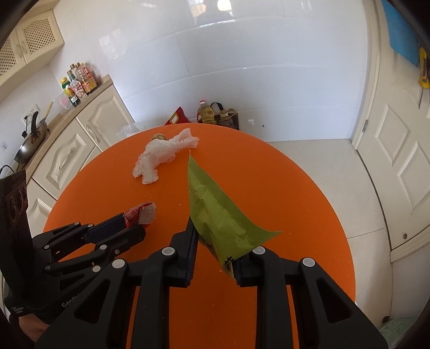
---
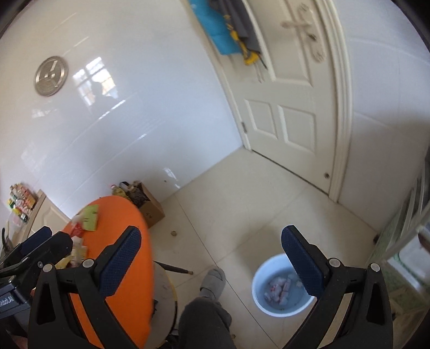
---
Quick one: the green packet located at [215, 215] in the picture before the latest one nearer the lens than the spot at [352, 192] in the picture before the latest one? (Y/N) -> Y
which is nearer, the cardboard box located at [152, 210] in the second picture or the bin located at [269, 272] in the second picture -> The bin
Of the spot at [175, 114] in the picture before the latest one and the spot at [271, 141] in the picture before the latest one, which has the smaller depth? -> The spot at [175, 114] in the picture before the latest one
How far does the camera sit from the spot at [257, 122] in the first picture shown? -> About 101 centimeters
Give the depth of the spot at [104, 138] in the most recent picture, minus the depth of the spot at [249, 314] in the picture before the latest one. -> 85 centimeters
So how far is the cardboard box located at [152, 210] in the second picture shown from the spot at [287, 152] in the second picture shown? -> About 101 centimeters
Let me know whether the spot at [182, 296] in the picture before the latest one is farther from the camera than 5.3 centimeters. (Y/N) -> Y
